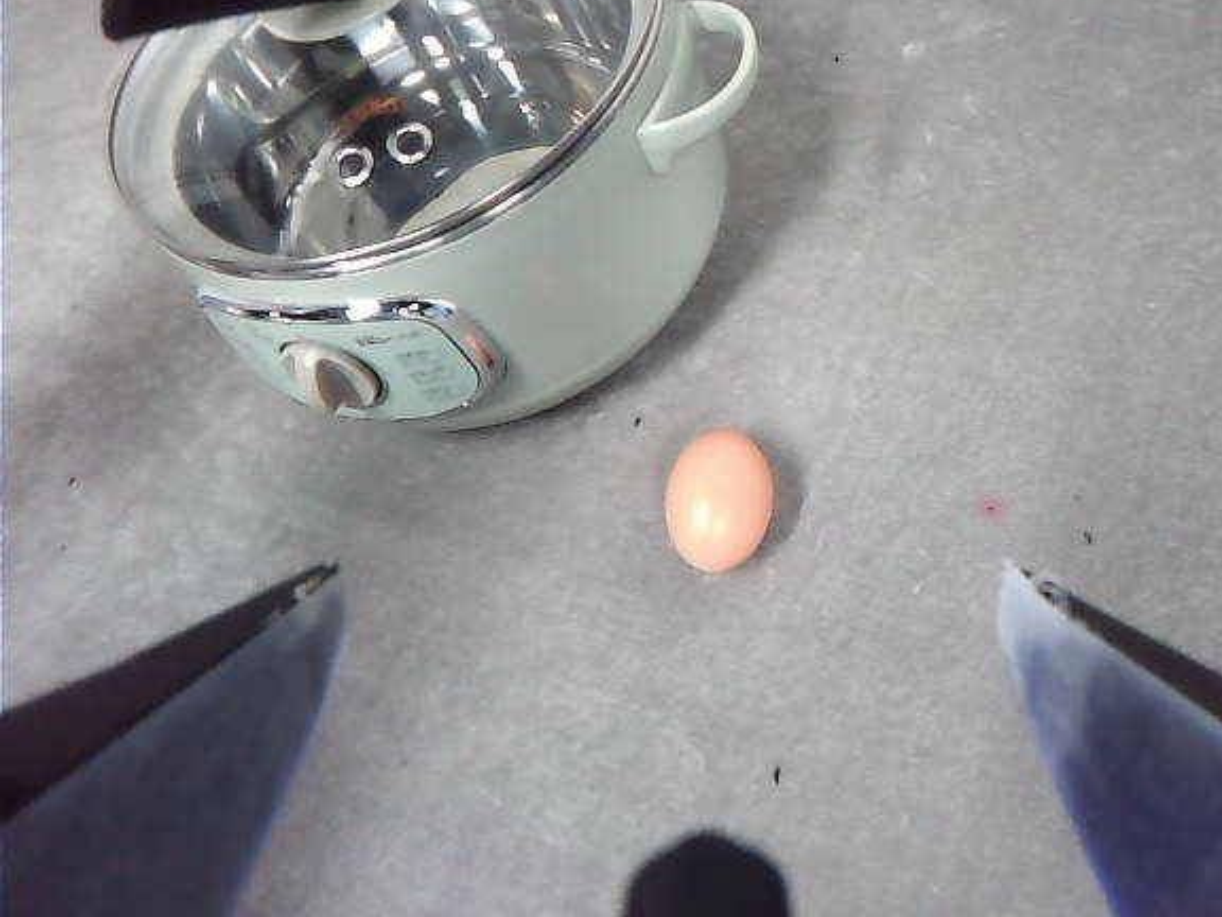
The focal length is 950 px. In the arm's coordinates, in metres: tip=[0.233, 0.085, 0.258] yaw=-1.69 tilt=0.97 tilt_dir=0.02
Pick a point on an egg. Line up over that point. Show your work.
Egg: at (718, 491)
Going straight down, the gripper lands at: (824, 860)
Gap right in the image ~ -0.030 m
Gap up in the image ~ 0.125 m
Image right, in the arm's axes = (cos(yaw), sin(yaw)) = (cos(-1.69), sin(-1.69)) = (-0.119, -0.993)
Image up, in the arm's axes = (-sin(yaw), cos(yaw)) = (0.993, -0.119)
Move = gap right * image right + gap up * image up = -0.030 * (-0.119, -0.993) + 0.125 * (0.993, -0.119) = (0.128, 0.015) m
Target = tip + move = (0.233, 0.085) + (0.128, 0.015) = (0.361, 0.100) m
Distance to move = sqrt(0.128**2 + 0.015**2) = 0.129 m
Lined up already (within 0.02 m)? 0.129 >= 0.02, so no
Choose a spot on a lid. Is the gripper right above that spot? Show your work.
Lid: at (327, 136)
Going straight down, the gripper lands at: (824, 860)
Gap right in the image ~ -0.217 m
Gap up in the image ~ 0.318 m
Image right, in the arm's axes = (cos(yaw), sin(yaw)) = (cos(-1.69), sin(-1.69)) = (-0.119, -0.993)
Image up, in the arm's axes = (-sin(yaw), cos(yaw)) = (0.993, -0.119)
Move = gap right * image right + gap up * image up = -0.217 * (-0.119, -0.993) + 0.318 * (0.993, -0.119) = (0.342, 0.178) m
Target = tip + move = (0.233, 0.085) + (0.342, 0.178) = (0.575, 0.263) m
Distance to move = sqrt(0.342**2 + 0.178**2) = 0.386 m
Lined up (within 0.02 m)? 0.386 >= 0.02, so no
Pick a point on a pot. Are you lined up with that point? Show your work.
Pot: at (435, 194)
Going straight down, the gripper lands at: (824, 860)
Gap right in the image ~ -0.176 m
Gap up in the image ~ 0.310 m
Image right, in the arm's axes = (cos(yaw), sin(yaw)) = (cos(-1.69), sin(-1.69)) = (-0.119, -0.993)
Image up, in the arm's axes = (-sin(yaw), cos(yaw)) = (0.993, -0.119)
Move = gap right * image right + gap up * image up = -0.176 * (-0.119, -0.993) + 0.310 * (0.993, -0.119) = (0.329, 0.138) m
Target = tip + move = (0.233, 0.085) + (0.329, 0.138) = (0.562, 0.223) m
Distance to move = sqrt(0.329**2 + 0.138**2) = 0.357 m
Lined up (within 0.02 m)? 0.357 >= 0.02, so no
